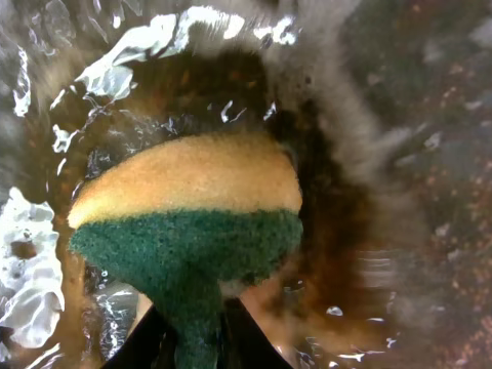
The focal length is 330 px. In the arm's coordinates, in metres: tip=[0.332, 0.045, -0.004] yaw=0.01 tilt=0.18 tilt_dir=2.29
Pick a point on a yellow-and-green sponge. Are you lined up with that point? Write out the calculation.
Yellow-and-green sponge: at (191, 214)
Where the gripper would land: (196, 305)
Error right in the image ≈ 0.000 m
Error up in the image ≈ 0.032 m
Image right, in the arm's axes = (cos(yaw), sin(yaw)) = (cos(0.01), sin(0.01)) = (1.000, 0.010)
Image up, in the arm's axes = (-sin(yaw), cos(yaw)) = (-0.010, 1.000)
Move = error right · image right + error up · image up = 0.000 · (1.000, 0.010) + 0.032 · (-0.010, 1.000) = (0.000, 0.032) m
Goal = tip + move = (0.332, 0.045) + (0.000, 0.032) = (0.332, 0.077) m
Distance to move = √(0.000² + 0.032²) = 0.032 m
Lined up (within 0.02 m)? 0.032 ≥ 0.02, so no
